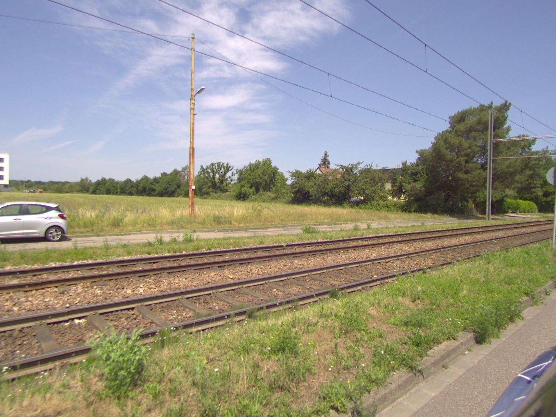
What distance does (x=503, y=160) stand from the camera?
1644 inches

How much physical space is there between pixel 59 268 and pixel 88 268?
2.03 feet

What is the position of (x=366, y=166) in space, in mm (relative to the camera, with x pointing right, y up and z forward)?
(14883, 6807, 59570)

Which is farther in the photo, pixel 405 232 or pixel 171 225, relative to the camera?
pixel 405 232

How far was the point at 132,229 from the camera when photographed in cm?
1673

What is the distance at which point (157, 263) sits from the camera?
8977mm

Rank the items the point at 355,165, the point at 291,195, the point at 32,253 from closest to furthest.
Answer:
1. the point at 32,253
2. the point at 355,165
3. the point at 291,195

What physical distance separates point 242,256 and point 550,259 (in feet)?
26.0

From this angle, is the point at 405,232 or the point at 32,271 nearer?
the point at 32,271

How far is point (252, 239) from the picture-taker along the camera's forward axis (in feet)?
44.4

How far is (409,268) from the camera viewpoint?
9732mm

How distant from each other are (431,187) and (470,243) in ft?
118

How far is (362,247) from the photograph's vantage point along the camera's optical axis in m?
13.5

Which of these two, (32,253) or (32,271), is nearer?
(32,271)

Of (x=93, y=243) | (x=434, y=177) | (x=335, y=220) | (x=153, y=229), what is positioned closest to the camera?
(x=93, y=243)

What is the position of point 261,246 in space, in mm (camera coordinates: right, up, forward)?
(-601, -1280, 12060)

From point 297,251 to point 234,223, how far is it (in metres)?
11.2

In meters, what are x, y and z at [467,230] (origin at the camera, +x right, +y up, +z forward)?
(12.50, -1.41, 23.92)

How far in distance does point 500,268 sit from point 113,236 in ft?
47.4

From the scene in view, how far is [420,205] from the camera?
5098cm

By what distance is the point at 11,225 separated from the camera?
1169cm

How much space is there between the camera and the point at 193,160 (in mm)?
20950

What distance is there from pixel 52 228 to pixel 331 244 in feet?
36.0
